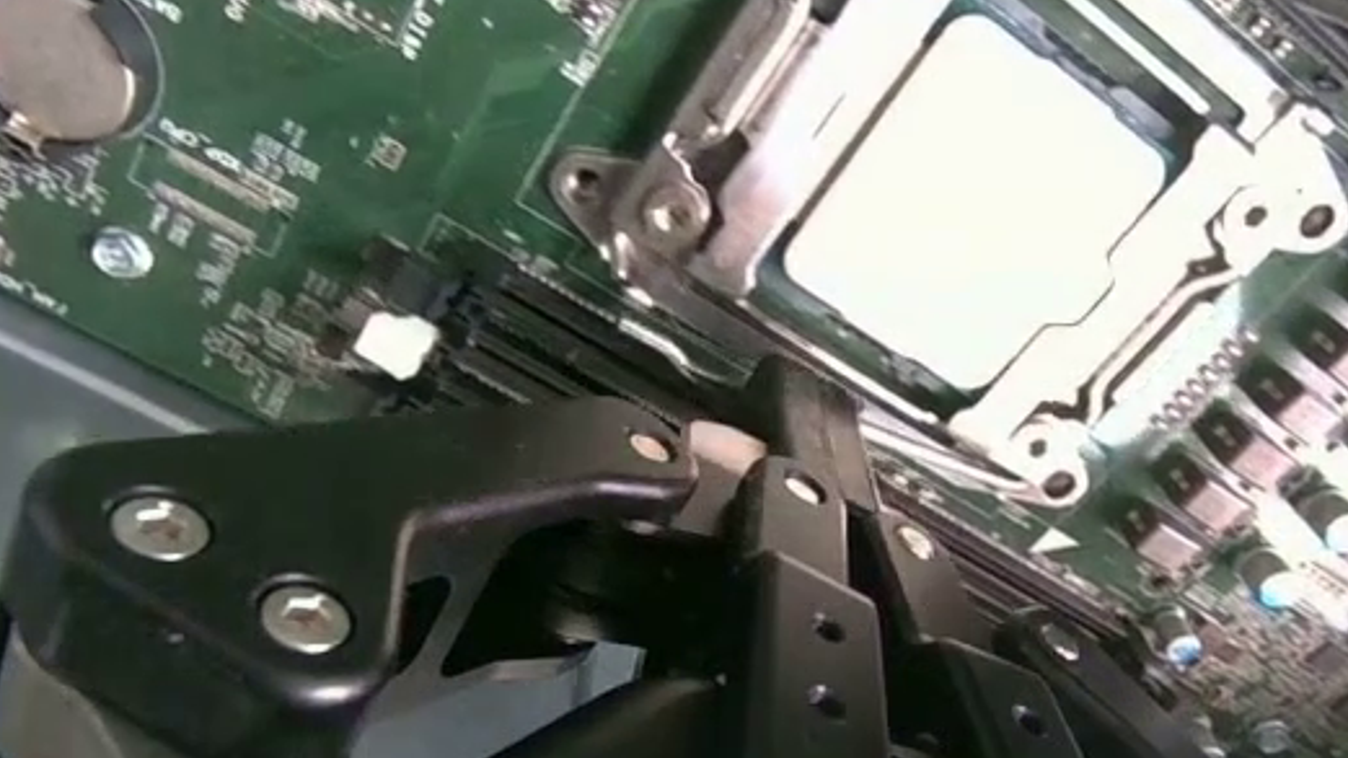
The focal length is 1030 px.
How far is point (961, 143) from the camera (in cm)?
14.0
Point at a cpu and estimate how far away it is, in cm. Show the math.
Pixel: (974, 177)
Endpoints: (886, 346), (1078, 82)
Size in pixels = sqrt((1078 - 886)**2 + (346 - 82)**2) = 326 px
Actual size ~ 4.4 cm
Depth = focal length * actual size / size in pixels = 1030 * 4.4 / 326 = 13.9 cm
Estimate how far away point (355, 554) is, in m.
0.077
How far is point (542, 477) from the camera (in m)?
0.098
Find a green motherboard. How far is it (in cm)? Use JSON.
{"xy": [360, 89], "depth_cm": 14.2}
